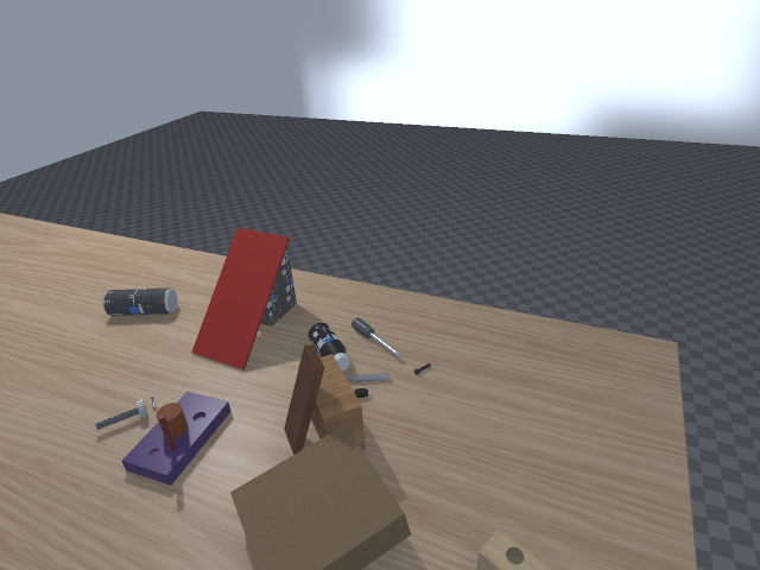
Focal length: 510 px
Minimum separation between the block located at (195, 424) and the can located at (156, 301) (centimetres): 26.5 cm
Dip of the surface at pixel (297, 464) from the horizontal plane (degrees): 9°
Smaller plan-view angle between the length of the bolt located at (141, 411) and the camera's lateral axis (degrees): 31°
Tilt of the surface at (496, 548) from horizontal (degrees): 0°
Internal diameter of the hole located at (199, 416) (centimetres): 2.0 cm
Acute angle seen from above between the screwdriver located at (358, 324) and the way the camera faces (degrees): 36°
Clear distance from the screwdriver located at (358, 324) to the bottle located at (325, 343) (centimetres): 4.5 cm
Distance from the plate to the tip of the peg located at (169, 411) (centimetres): 3.8 cm
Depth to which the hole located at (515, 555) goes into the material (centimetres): 1.6 cm
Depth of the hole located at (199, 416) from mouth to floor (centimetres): 0.6 cm
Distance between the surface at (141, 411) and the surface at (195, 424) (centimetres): 10.0 cm
